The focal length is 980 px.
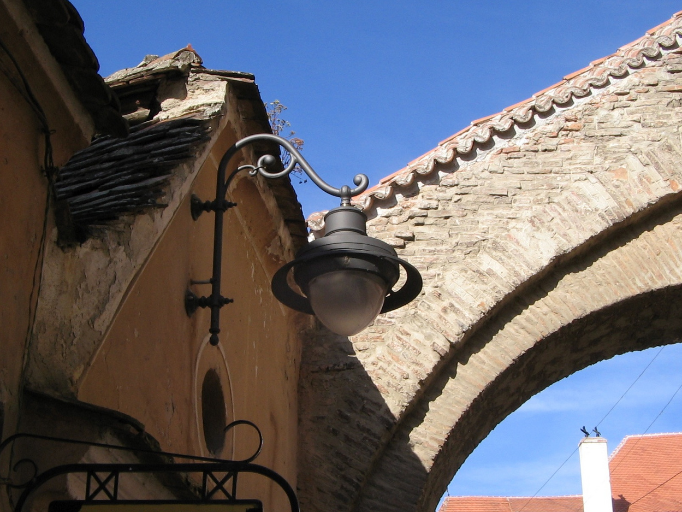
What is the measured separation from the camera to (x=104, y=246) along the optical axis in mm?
3180

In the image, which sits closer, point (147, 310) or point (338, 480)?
point (147, 310)

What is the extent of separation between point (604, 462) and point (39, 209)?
23.3 meters

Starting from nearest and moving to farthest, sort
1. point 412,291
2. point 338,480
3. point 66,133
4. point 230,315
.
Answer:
1. point 66,133
2. point 412,291
3. point 230,315
4. point 338,480

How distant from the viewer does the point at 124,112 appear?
4560mm

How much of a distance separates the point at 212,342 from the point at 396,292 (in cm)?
104

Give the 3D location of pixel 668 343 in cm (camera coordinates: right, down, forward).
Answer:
(255, 68, 760)

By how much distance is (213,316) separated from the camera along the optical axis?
440 centimetres

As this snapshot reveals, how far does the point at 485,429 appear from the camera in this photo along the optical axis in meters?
7.31

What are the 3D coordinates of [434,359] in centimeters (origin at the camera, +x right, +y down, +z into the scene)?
(62, 68, 642)

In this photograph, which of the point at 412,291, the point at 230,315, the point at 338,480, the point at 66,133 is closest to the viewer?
the point at 66,133

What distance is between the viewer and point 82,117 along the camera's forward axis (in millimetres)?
3245

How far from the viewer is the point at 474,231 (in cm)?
690

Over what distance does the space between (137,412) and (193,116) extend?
1.52m

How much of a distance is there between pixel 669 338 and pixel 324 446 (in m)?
2.90

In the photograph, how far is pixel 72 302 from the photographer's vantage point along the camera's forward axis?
3.00 meters

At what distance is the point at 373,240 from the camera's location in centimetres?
348

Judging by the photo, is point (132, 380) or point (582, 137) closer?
point (132, 380)

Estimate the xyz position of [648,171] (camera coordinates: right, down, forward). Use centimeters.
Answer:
(220, -60, 699)

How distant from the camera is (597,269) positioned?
6876 mm

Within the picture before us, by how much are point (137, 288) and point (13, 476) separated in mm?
1176

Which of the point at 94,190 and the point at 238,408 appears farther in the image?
the point at 238,408

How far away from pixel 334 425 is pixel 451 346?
3.09 feet
